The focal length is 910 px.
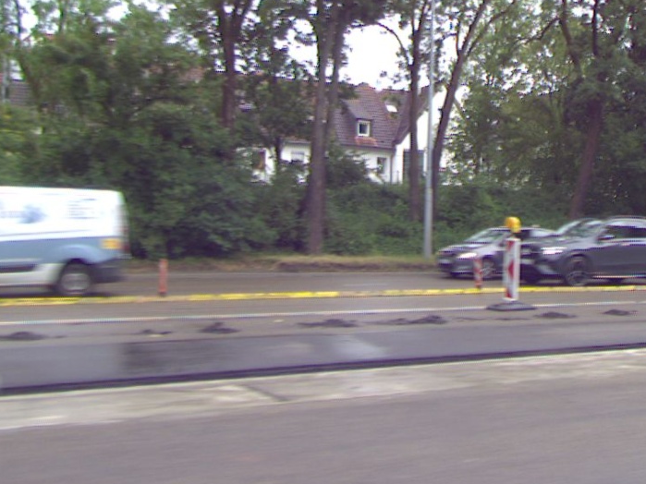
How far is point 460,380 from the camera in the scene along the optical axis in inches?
344

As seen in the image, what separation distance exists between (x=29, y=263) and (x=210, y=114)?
35.9 feet

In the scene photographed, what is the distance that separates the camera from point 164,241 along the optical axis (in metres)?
27.6

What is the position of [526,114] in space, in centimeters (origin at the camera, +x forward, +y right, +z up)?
(4339, 984, 592)

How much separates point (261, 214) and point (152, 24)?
20.0 ft

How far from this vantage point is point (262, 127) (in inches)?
1323

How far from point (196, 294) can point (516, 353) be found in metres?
7.85

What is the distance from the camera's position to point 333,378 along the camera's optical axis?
29.3 ft

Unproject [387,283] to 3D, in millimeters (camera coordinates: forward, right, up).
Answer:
(19089, 1380, -823)

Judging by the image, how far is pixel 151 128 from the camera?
25.3m

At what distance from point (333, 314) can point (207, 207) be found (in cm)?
1540

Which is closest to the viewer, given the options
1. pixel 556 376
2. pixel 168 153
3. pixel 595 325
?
pixel 556 376

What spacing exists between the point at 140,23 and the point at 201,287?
1256 cm

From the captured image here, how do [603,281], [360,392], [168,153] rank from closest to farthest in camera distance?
1. [360,392]
2. [603,281]
3. [168,153]

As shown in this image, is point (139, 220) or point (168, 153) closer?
point (139, 220)

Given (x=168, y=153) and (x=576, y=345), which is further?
(x=168, y=153)

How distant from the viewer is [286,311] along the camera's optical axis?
14.3 metres

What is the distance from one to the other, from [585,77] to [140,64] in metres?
15.1

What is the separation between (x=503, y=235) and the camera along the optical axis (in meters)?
16.3

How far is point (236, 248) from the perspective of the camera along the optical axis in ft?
86.2

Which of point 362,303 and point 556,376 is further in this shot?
point 362,303

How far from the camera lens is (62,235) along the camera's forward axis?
16.6m

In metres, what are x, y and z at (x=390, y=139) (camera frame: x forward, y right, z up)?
(71.11, 5.33, 7.72)
